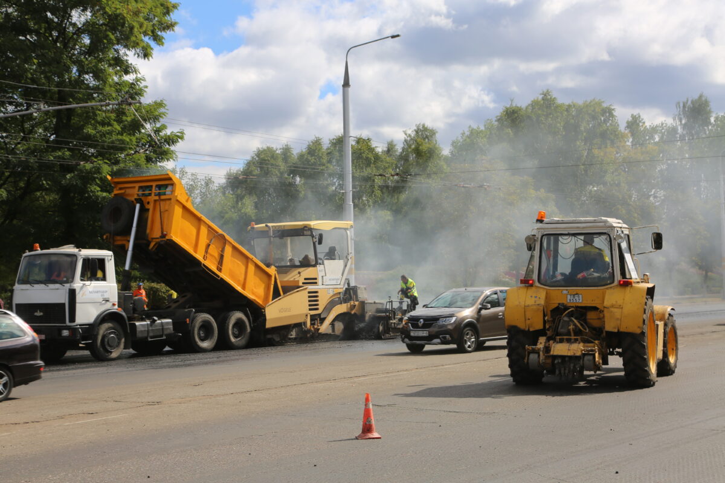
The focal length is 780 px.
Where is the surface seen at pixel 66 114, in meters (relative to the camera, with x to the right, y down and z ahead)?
(-10.43, -4.49, 27.62)

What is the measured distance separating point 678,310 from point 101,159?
28200 mm

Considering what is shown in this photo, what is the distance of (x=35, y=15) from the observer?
26906mm

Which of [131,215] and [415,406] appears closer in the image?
[415,406]

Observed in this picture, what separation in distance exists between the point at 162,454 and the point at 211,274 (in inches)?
484

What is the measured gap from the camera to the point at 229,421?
8992 mm

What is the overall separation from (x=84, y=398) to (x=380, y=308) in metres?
13.0

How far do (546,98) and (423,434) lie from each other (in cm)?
6752

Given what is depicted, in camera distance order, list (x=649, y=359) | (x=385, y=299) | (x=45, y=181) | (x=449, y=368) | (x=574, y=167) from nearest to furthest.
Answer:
1. (x=649, y=359)
2. (x=449, y=368)
3. (x=45, y=181)
4. (x=385, y=299)
5. (x=574, y=167)

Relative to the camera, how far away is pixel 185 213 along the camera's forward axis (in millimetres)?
18609

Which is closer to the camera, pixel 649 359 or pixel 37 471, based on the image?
pixel 37 471

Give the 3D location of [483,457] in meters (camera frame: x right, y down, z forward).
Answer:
(1.04, 1.87, 6.75)

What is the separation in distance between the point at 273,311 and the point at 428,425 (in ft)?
41.6

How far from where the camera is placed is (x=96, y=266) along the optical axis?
17.5 m

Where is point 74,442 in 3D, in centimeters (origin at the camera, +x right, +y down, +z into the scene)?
(-288, 201, 783)

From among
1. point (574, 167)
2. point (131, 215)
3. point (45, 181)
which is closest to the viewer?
point (131, 215)

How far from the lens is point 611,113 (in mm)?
70188

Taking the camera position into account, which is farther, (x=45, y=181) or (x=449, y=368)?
(x=45, y=181)

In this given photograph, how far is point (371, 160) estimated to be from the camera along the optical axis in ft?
228

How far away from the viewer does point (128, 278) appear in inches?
716

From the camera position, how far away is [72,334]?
16.8 meters

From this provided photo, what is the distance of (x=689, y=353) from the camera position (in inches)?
652

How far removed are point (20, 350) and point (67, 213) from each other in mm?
16774
